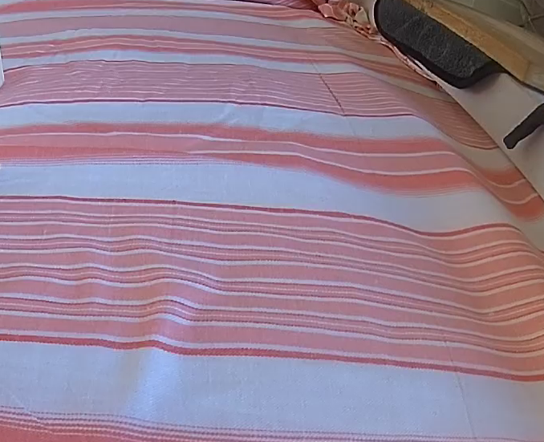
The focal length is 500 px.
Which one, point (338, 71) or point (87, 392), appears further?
point (338, 71)

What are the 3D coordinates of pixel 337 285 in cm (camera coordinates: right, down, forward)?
(2.4, 2.3, 18.0)

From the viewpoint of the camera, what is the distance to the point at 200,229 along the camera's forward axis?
7.63 inches

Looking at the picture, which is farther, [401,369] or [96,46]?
[96,46]

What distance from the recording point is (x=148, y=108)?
0.281 meters

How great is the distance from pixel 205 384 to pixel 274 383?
0.067 ft

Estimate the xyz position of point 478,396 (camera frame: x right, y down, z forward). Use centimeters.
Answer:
(7.2, 5.3, 14.8)

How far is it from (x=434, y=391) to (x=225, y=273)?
0.083 m

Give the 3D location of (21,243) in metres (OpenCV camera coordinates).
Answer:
(-0.095, 0.005, 0.173)

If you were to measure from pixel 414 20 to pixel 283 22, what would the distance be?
0.153 m

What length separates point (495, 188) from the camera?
26.7 cm

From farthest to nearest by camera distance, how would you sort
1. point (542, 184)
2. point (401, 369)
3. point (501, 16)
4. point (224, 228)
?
point (501, 16) → point (542, 184) → point (224, 228) → point (401, 369)

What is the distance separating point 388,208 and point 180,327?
0.401ft

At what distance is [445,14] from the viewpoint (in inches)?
15.99

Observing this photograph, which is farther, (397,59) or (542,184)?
(397,59)

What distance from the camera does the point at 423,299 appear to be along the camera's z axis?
182mm

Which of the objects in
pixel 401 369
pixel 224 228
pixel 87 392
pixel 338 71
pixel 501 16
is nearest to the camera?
pixel 87 392

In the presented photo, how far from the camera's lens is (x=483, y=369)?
6.22 inches

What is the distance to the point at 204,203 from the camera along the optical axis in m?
0.208

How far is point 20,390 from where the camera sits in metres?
0.121

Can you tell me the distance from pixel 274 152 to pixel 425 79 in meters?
0.248

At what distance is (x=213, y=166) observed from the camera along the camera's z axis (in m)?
0.235

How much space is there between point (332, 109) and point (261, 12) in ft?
1.047
